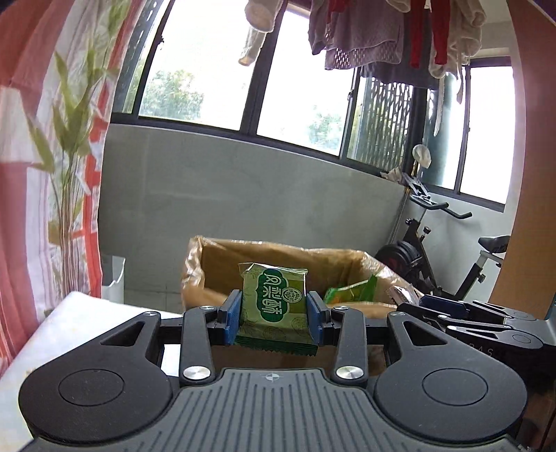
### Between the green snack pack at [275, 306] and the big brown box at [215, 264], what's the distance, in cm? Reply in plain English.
distance from the green snack pack at [275, 306] to the big brown box at [215, 264] is roughly 27.8cm

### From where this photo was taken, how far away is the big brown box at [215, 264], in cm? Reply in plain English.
The depth of the big brown box at [215, 264] is 40.1cm.

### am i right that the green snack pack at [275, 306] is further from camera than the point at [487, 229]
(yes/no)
No

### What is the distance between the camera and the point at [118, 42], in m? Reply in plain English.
The depth of the point at [118, 42] is 0.493m.

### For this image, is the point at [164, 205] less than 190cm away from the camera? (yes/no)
Yes

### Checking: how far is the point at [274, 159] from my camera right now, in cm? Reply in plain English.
In camera coordinates, the point at [274, 159] has a depth of 157.6cm.

